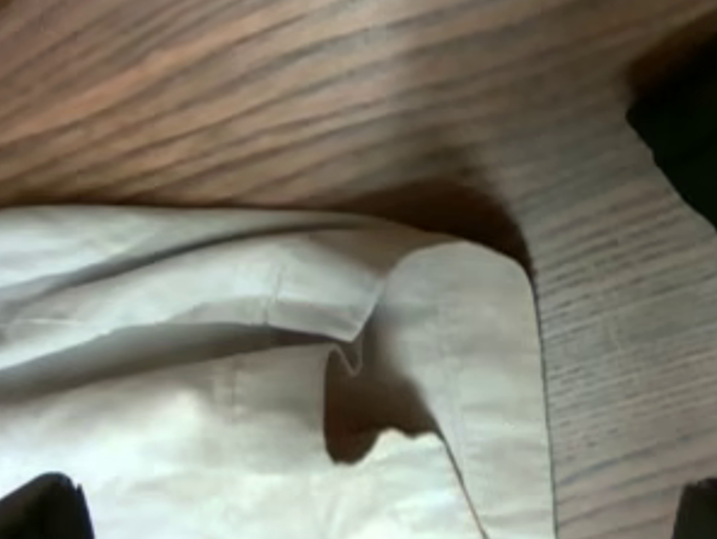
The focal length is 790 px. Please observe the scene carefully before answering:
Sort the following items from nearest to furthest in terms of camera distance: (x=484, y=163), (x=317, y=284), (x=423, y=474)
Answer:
(x=484, y=163), (x=317, y=284), (x=423, y=474)

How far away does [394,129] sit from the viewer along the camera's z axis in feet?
0.684

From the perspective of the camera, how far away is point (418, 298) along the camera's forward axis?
23.0cm

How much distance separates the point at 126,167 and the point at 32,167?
0.031 meters

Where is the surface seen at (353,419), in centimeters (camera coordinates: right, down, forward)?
(-0.1, 4.8, 25.6)

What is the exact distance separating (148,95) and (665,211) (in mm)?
144

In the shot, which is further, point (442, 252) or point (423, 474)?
point (423, 474)

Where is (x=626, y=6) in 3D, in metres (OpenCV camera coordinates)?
(0.064, -0.063, 0.183)

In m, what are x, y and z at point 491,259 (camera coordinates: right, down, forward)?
(0.037, -0.003, 0.220)

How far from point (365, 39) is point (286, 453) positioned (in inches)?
5.57

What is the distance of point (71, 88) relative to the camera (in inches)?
8.74

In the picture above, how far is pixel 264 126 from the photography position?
0.215 meters

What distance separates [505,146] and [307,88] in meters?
0.055

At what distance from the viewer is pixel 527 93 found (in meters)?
0.197

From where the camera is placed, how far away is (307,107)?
0.690 ft

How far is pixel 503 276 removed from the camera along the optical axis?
0.726 feet

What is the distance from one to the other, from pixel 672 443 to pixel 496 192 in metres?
0.097

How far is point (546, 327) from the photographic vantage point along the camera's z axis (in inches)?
8.96

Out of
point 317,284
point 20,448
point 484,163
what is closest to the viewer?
point 484,163

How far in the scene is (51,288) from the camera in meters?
0.257

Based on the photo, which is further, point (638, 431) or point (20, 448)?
point (20, 448)

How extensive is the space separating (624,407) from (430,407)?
0.058m
